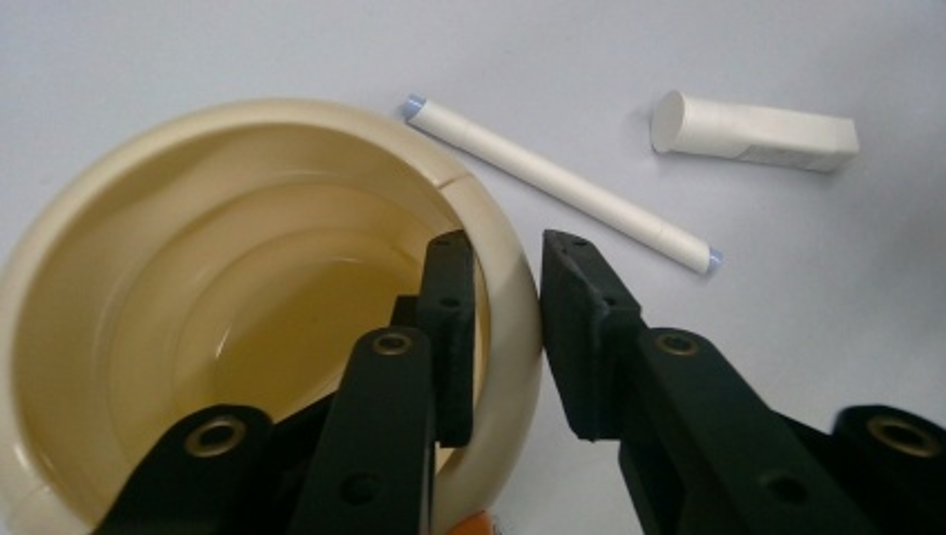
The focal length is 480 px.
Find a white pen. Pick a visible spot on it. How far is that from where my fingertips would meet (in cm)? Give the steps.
Where the fingertips would meet: pixel (516, 295), depth ≈ 11.2 cm
White pen: pixel (429, 117), depth ≈ 19.7 cm
Ahead = object depth - fingertip depth = 19.7 - 11.2 = 8.5 cm
Right of the fingertips ≈ -2.7 cm
Down from the fingertips ≈ -6.8 cm
Distance = sqrt(ahead^2 + right^2 + down^2) = sqrt(8.5^2 + (-2.7)^2 + (-6.8)^2) = 11.2 cm
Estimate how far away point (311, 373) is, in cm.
16.1
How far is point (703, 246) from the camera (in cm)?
19.7
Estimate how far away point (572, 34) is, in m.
0.233
